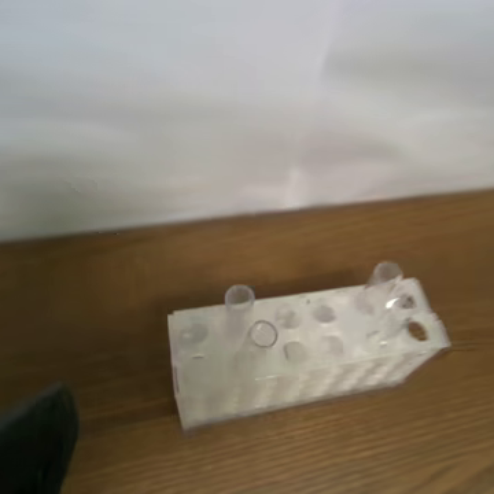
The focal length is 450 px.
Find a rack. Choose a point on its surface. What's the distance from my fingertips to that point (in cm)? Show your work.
Where the fingertips would meet: pixel (291, 412), depth ≈ 9.7 cm
Rack: pixel (306, 364), depth ≈ 28.0 cm
Ahead = object depth - fingertip depth = 28.0 - 9.7 = 18.3 cm
Right of the fingertips ≈ 1.0 cm
Down from the fingertips ≈ 3.7 cm
Total distance = sqrt(ahead^2 + right^2 + down^2) = sqrt(18.3^2 + 1.0^2 + 3.7^2) = 18.7 cm
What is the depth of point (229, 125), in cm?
34.9
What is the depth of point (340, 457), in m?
0.333
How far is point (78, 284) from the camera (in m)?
0.376
